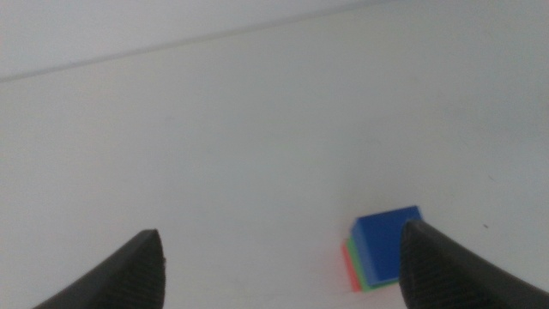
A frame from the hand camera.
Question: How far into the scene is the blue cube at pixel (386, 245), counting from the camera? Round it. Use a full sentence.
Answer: The blue cube at pixel (386, 245) is at a depth of 31 centimeters.

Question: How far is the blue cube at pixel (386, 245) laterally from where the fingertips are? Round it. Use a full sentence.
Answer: Laterally, the blue cube at pixel (386, 245) lies away from the gripper tips by 8 centimeters to the right.

